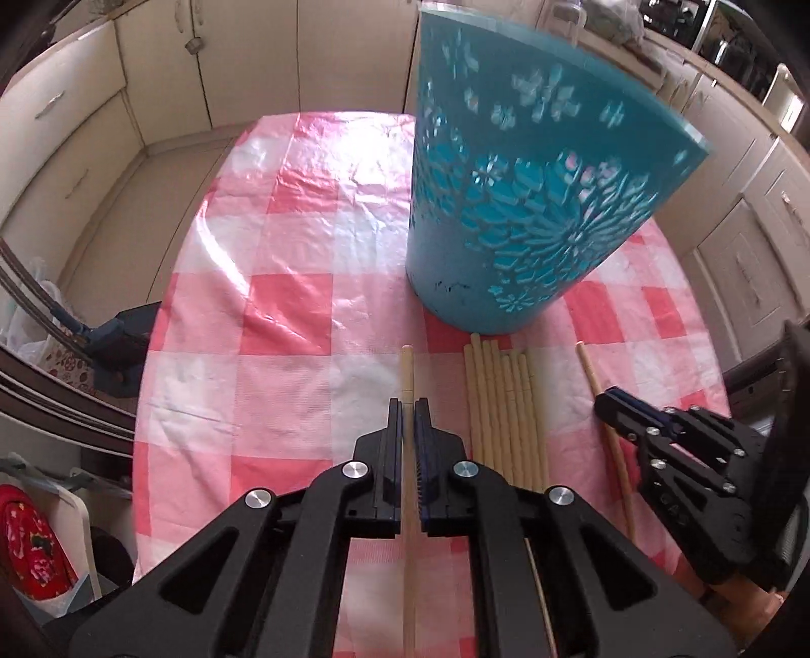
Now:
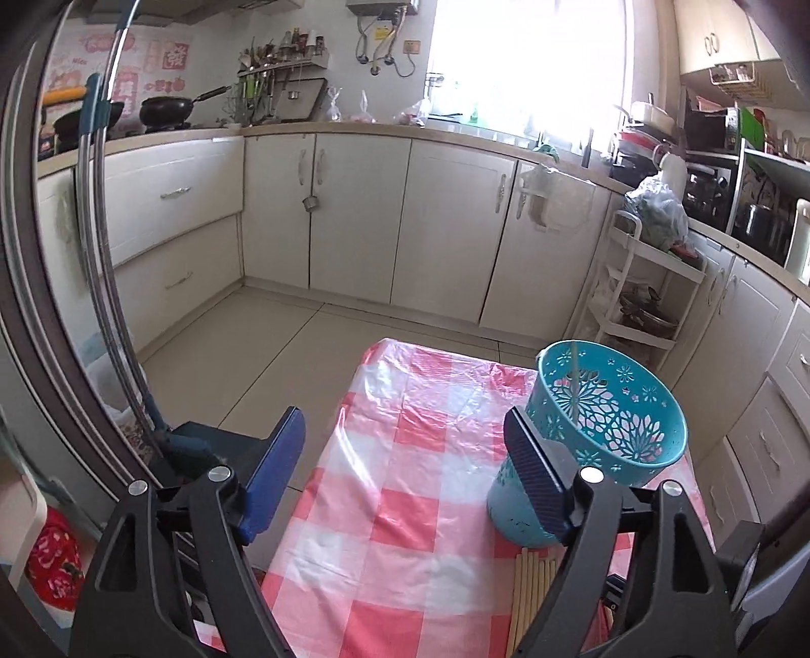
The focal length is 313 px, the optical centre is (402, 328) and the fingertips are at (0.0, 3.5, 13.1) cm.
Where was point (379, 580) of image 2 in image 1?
[258, 416]
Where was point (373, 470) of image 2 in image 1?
[239, 255]
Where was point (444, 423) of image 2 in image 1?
[335, 179]
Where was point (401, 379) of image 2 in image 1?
[279, 146]
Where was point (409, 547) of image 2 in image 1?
[295, 353]
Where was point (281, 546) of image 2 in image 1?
[141, 398]
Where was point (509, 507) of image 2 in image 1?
[433, 263]
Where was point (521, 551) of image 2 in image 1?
[470, 340]
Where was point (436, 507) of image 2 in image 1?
[329, 286]
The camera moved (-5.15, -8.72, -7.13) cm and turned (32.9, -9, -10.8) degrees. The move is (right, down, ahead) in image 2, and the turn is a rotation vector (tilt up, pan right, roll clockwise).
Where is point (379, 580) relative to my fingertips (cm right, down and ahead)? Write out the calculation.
In image 1: (258, 416)
Lens distortion: large, but it mostly cancels out here
Without the rotation = (258, 416) rotated by (-32.9, 9, 10.8) degrees = (234, 620)
Disparity in x = 234 - 379 = -145 px
Pixels from centre = 234 - 402 = -168 px
Depth = (focal length * move right - pixels from centre * move ahead) / disparity = (313 * (-5.15) - (-168) * (-7.13)) / (-145) = (-1611.95 - 1197.84) / (-145) = -2809.79 / (-145) = 19.4 cm
Right of the camera ≈ -1.9 cm
Down from the camera ≈ 20.6 cm
From the fingertips = (right, down, depth) - fingertips = (-1.9, 20.6, 19.4) - (0.0, 3.5, 13.1) = (-1.9, 17.1, 6.3) cm
Is that point where the fingertips would close? no
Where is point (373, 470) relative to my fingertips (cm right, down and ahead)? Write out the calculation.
In image 1: (239, 255)
Lens distortion: too large to triangulate
Estimated depth ≈ 27.5 cm
Right of the camera ≈ -2.7 cm
Down from the camera ≈ 13.5 cm
From the fingertips = (right, down, depth) - fingertips = (-2.7, 13.5, 27.5) - (0.0, 3.5, 13.1) = (-2.7, 10.0, 14.4) cm
Is that point where the fingertips would close? no
